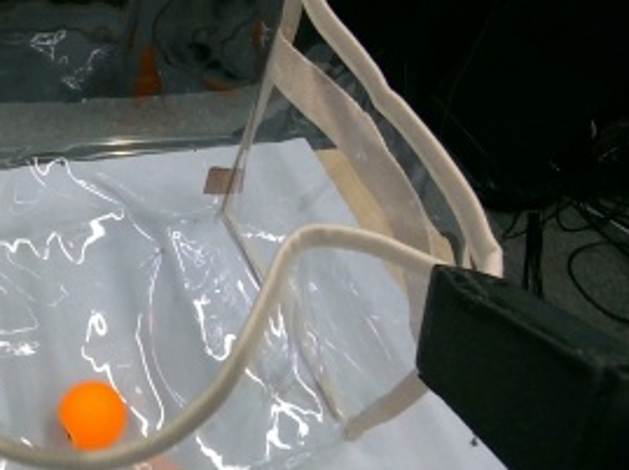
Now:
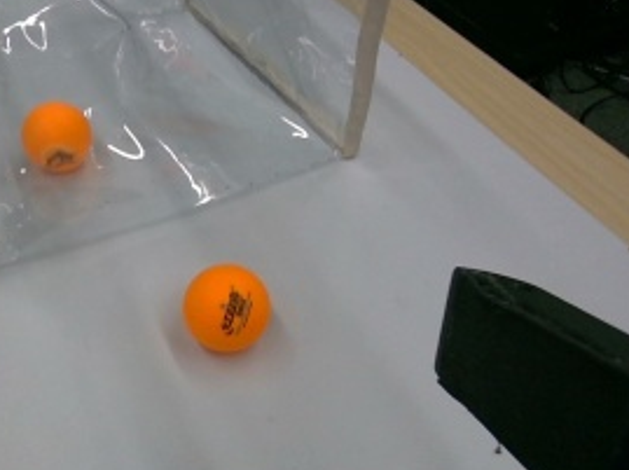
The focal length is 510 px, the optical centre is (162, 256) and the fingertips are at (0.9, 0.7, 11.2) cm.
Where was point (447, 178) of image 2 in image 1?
out of view
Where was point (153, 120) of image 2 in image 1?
[172, 370]
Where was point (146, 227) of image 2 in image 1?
out of view
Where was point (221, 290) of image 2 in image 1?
out of view
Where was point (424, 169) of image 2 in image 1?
[420, 464]
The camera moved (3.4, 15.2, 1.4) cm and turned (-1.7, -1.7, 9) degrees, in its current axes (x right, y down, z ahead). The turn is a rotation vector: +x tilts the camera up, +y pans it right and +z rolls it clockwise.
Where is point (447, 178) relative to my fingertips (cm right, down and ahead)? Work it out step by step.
Match in image 1: out of view, so can't triangulate
Depth ≈ 31.0 cm
Right of the camera ≈ 17.5 cm
Down from the camera ≈ -4.7 cm
From the fingertips = (right, down, depth) - fingertips = (17.5, -4.7, 31.0) - (0.9, 0.7, 11.2) = (16.6, -5.4, 19.8) cm
Between the fingers? no
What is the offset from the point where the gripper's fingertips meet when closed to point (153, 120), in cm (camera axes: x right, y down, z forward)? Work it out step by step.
Match in image 1: (172, 370)
Lens distortion: small
Without the rotation = (172, 370) rotated by (1.7, 1.7, -9) degrees = (203, 350)
Parallax in y = 350 - 120 = 230 px
Pixels from centre = 350 - 256 = 94 px
Depth = (focal length · move down - pixels from centre · move ahead) / parallax = (510 · 15.2 - 94 · 1.4) / 230 = (7752 - 131.6) / 230 = 7620.4 / 230 = 33.1 cm
Right of the camera = (x - centre x) · depth / focal length = (153 - 162) · 33.1 / 510 = -0.6 cm
Down from the camera = (y - centre y) · depth / focal length = (120 - 256) · 33.1 / 510 = -8.8 cm
From the fingertips = (right, down, depth) - fingertips = (-0.6, -8.8, 33.1) - (0.9, 0.7, 11.2) = (-1.5, -9.5, 21.9) cm
Between the fingers? no
